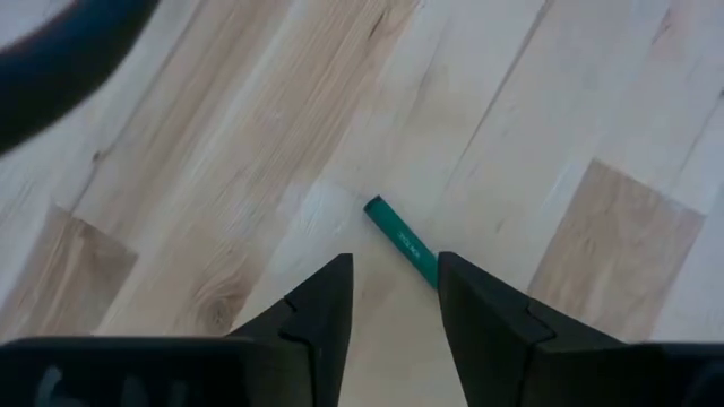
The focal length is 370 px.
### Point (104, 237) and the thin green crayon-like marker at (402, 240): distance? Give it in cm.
about 11.4 centimetres

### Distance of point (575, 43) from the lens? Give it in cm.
about 14.6 centimetres

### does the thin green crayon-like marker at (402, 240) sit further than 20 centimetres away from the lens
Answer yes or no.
no

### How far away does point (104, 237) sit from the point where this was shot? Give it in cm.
about 13.9 centimetres

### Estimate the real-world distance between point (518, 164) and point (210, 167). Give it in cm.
about 11.9 centimetres

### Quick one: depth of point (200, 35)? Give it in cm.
about 14.7 centimetres

